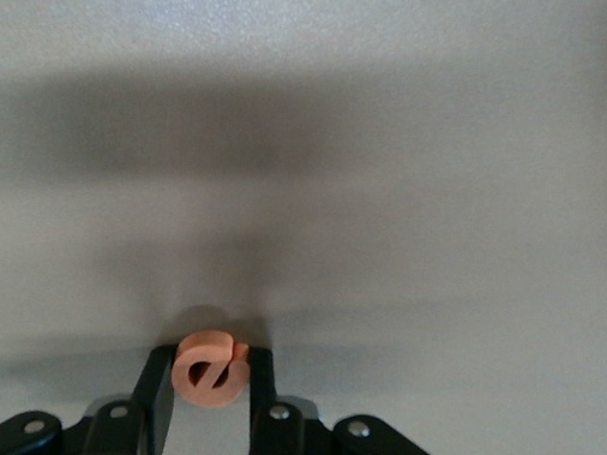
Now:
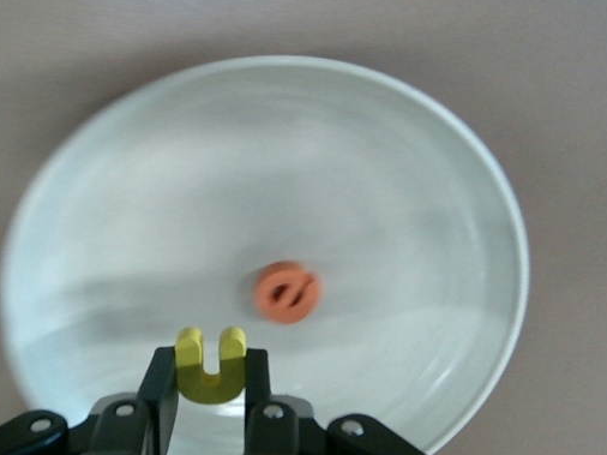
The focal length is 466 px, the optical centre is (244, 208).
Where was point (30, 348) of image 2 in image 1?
out of view
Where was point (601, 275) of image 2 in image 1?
out of view
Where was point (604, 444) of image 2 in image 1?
out of view
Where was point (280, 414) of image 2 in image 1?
on the gripper
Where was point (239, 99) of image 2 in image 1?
out of view
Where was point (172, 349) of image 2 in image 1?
on the gripper
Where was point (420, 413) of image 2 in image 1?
out of view
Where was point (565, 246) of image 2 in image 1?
out of view
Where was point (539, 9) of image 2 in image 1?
out of view
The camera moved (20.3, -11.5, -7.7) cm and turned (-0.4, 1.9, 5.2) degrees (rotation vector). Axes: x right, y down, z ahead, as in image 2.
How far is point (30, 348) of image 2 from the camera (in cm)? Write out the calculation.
Match in image 1: out of view, so can't triangulate
Depth ≈ 17.6 cm
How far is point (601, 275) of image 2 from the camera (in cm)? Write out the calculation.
Match in image 1: out of view, so can't triangulate
Depth ≈ 20.4 cm
